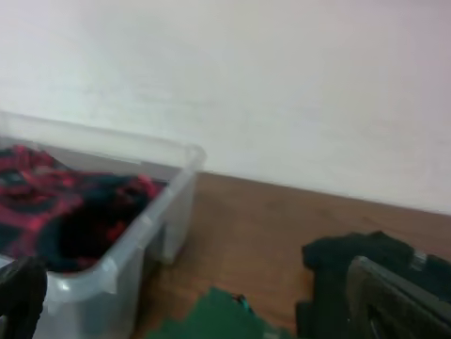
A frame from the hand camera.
To avoid the plaid shirt @ [2, 192], does the gripper go right or left? -> Right.
Is the green garment @ [217, 321] found to the left or right of the plaid shirt @ [2, 192] in this wrist-cam image? -> Right.
Say whether the plaid shirt @ [2, 192] appears up or down from the green garment @ [217, 321] in the image. -> Up.
Would the fingertips overshoot the level of the green garment @ [217, 321] were the gripper moved 20 cm forward along its axis? True or false? -> True.
